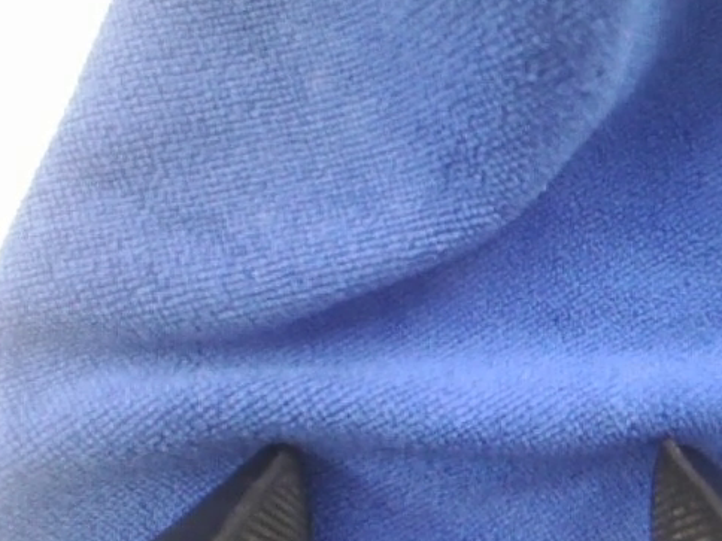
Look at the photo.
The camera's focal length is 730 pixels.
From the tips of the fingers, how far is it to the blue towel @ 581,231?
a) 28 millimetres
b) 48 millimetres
b)
